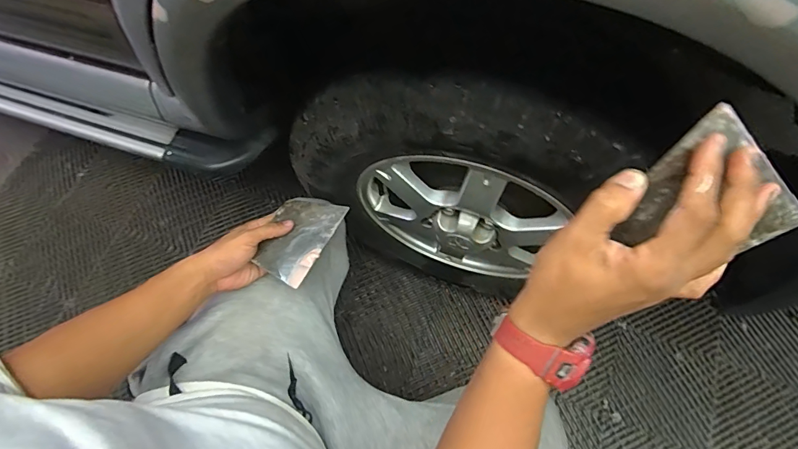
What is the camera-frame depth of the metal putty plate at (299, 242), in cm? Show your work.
Opposite edges: (322, 199), (271, 275)
True size parallel to the image plane ~ 13.1 cm
Size in pixels = sqrt((322 - 271)**2 + (275 - 199)**2) = 92 px
Focal length ~ 410 px
Depth = focal length * true size / size in pixels = 410 * 13.1 / 92 = 58.4 cm
